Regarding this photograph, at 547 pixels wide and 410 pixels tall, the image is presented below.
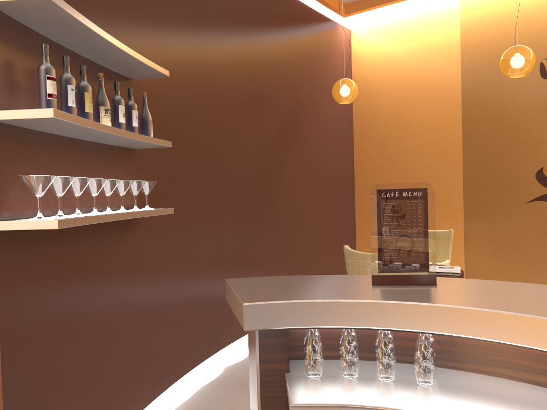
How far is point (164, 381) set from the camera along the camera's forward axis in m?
3.37

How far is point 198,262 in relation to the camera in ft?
12.8

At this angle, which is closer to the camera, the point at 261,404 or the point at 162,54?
the point at 261,404

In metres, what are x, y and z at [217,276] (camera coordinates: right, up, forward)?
(-0.49, -0.63, 4.19)

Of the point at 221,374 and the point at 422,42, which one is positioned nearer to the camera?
the point at 221,374

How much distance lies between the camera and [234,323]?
4445 millimetres

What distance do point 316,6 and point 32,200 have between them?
504cm

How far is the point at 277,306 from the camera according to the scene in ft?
5.56

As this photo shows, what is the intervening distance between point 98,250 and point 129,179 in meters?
0.55

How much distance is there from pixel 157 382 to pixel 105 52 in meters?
2.17

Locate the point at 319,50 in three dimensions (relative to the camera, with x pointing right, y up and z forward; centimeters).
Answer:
(60, 199, 612)

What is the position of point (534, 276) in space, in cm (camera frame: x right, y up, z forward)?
(305, -84, 553)

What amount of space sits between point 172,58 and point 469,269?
4454 mm

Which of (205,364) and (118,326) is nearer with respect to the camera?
(118,326)

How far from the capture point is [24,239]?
200cm

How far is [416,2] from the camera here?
20.0 feet

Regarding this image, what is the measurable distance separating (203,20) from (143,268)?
2.20 m

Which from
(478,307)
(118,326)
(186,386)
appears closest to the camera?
(478,307)

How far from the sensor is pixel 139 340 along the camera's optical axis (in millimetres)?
3050

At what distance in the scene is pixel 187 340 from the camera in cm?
370

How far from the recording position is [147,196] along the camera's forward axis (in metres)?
2.96

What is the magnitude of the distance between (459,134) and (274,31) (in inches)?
104

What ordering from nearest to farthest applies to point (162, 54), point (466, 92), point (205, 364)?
1. point (162, 54)
2. point (205, 364)
3. point (466, 92)
